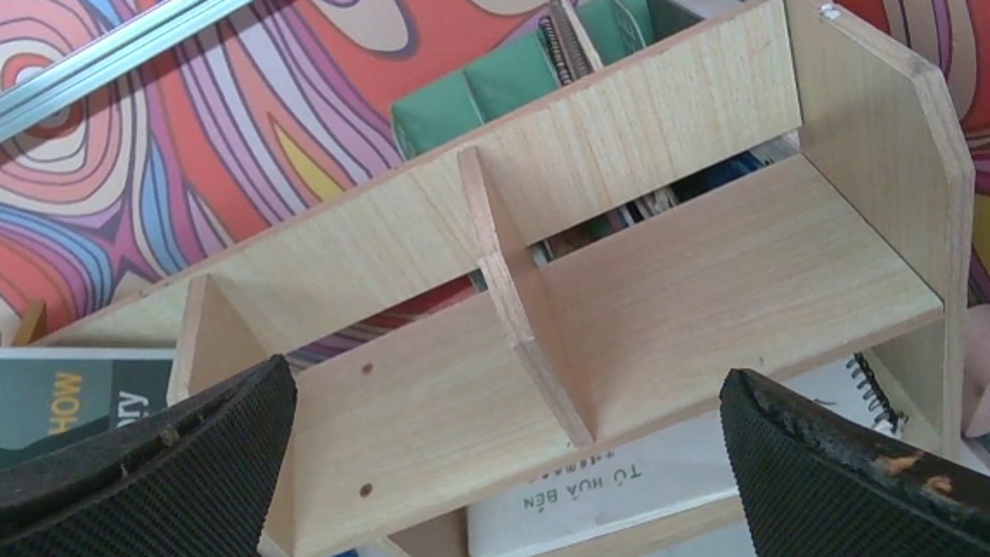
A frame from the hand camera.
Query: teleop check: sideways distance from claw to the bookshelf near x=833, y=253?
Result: Right 0.173 m
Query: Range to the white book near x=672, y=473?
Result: ~0.446 m
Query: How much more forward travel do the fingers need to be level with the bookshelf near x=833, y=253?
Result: ~0.175 m
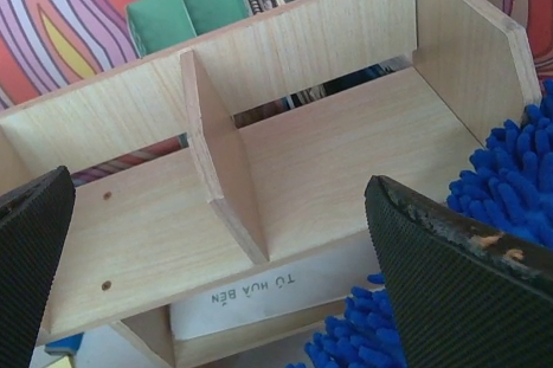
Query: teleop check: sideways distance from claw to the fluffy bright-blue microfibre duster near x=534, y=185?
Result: Right 0.164 m
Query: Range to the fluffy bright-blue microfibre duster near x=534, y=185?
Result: ~0.243 m
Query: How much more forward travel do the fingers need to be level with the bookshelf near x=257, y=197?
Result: ~0.125 m
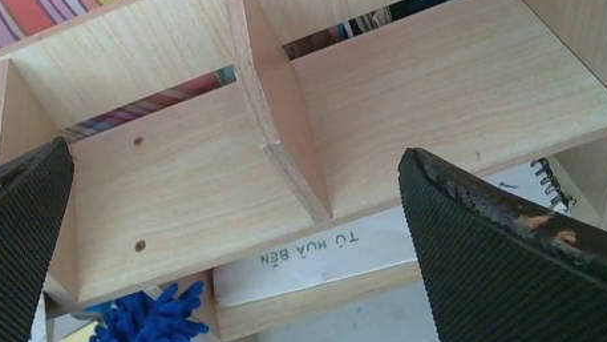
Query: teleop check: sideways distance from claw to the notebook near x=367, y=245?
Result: Right 0.103 m
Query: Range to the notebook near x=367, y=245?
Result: ~0.424 m
